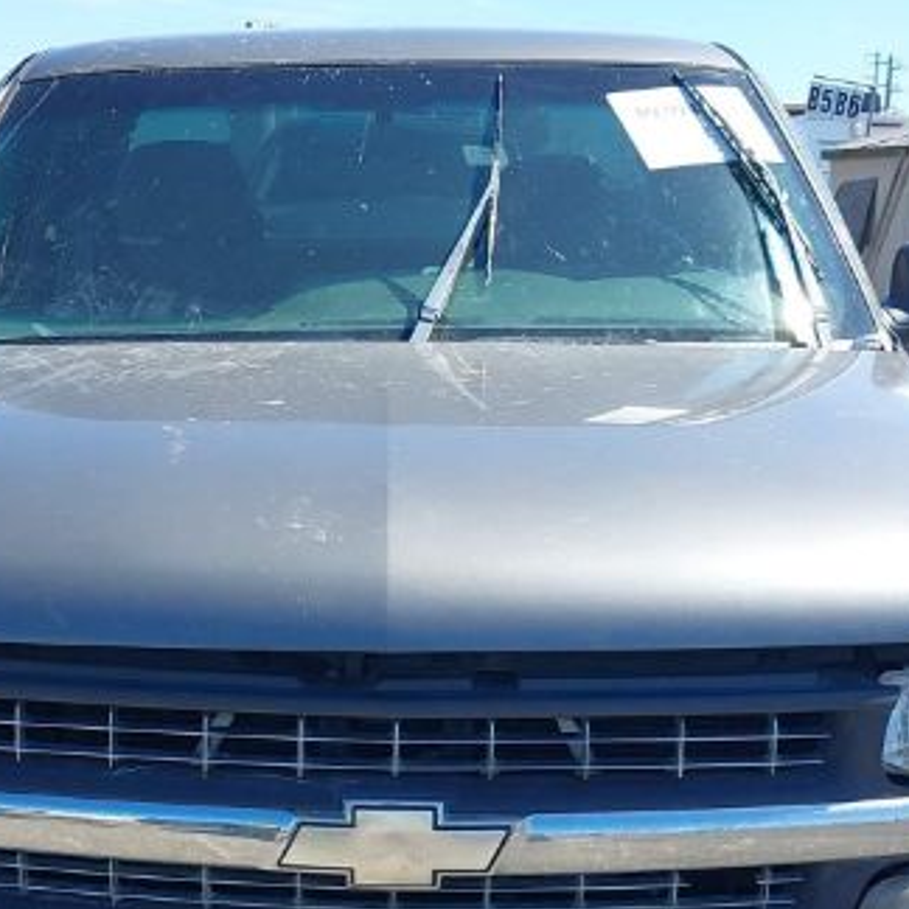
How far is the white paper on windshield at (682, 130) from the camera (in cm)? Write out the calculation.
Opposite edges: (606, 96), (784, 160)
Actual span: about 39.9 cm
Apparent span = sqrt((784 - 606)^2 + (160 - 96)^2) = 189 px
Focal length: about 1800 px
Distance = focal length * actual span / apparent span = 1800 * 39.9 / 189 = 380.0 cm
